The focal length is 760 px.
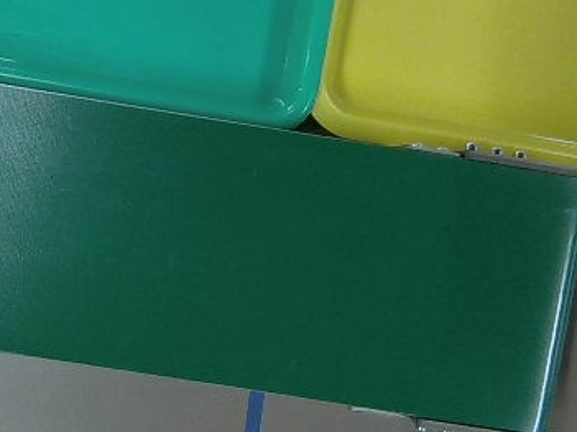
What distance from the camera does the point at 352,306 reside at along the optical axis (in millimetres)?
439

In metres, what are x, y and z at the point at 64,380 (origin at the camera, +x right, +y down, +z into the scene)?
(-0.146, 0.108, 0.488)

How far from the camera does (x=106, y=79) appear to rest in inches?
18.68

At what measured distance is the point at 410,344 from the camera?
44.4 cm

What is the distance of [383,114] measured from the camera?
49.8 centimetres

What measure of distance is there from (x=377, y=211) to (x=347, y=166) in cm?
3.0

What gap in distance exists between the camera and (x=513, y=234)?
0.45 m

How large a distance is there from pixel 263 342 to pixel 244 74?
6.76 inches

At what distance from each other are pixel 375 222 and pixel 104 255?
15.4cm

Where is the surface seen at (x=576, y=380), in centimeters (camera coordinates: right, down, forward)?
(19.1, 11.0, 53.3)

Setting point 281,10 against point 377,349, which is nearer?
point 377,349

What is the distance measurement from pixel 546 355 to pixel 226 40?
0.884 ft

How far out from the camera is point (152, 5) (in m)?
0.48

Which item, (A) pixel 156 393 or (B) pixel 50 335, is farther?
(A) pixel 156 393

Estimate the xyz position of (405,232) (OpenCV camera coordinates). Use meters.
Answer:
(0.065, 0.009, 0.442)

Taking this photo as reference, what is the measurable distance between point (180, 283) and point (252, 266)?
42 millimetres

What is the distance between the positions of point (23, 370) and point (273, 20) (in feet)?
0.91

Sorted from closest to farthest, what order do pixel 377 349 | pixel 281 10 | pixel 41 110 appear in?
1. pixel 41 110
2. pixel 377 349
3. pixel 281 10

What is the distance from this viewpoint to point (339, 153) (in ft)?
1.43

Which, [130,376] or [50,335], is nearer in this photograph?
[50,335]

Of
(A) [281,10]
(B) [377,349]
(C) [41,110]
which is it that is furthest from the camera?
(A) [281,10]

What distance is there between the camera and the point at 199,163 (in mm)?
426

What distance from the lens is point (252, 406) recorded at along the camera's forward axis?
505 millimetres
